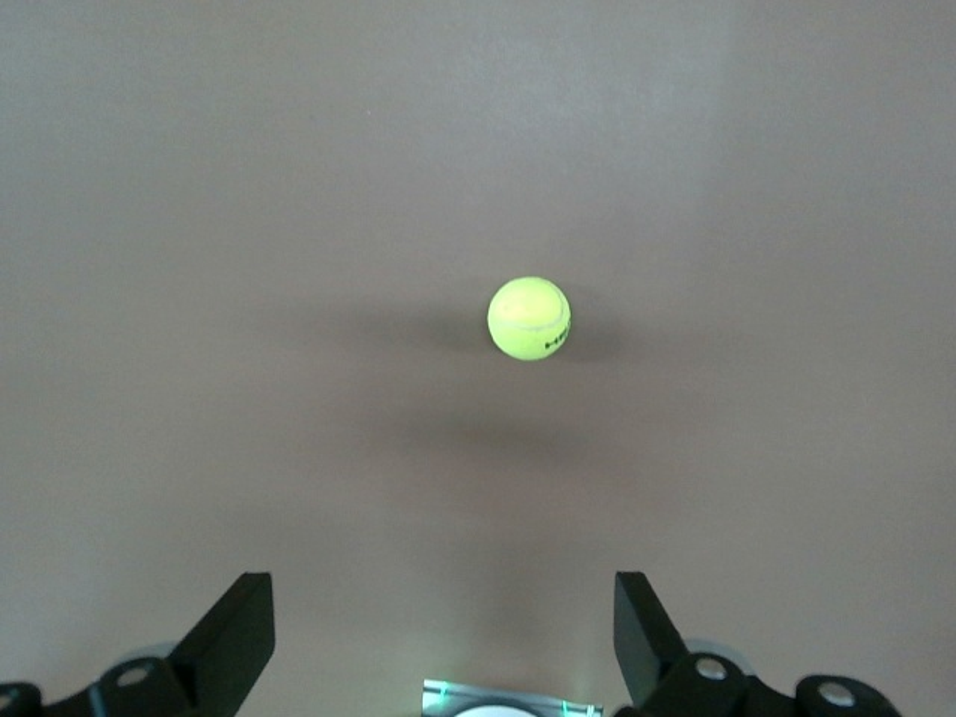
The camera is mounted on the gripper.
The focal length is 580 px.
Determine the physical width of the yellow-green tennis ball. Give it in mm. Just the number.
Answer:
63
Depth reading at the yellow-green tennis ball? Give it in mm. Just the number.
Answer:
435
